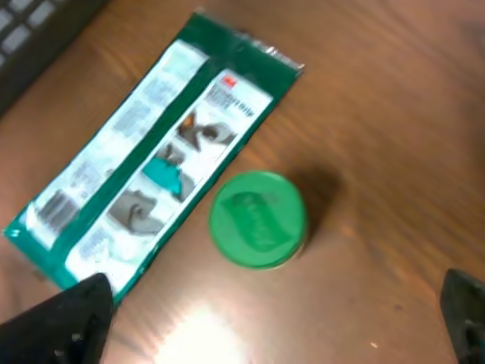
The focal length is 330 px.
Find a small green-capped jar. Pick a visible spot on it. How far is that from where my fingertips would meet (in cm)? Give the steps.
Where the fingertips would meet: at (270, 301), depth ≈ 9.5 cm
Small green-capped jar: at (257, 219), depth ≈ 21.8 cm
Ahead = object depth - fingertip depth = 21.8 - 9.5 = 12.3 cm
Right of the fingertips ≈ -0.9 cm
Down from the fingertips ≈ -0.9 cm
Total distance = √(ahead² + right² + down²) = √(12.3² + (-0.9)² + (-0.9)²) = 12.4 cm
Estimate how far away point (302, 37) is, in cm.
34.6
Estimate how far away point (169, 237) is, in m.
0.303
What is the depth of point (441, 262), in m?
0.274
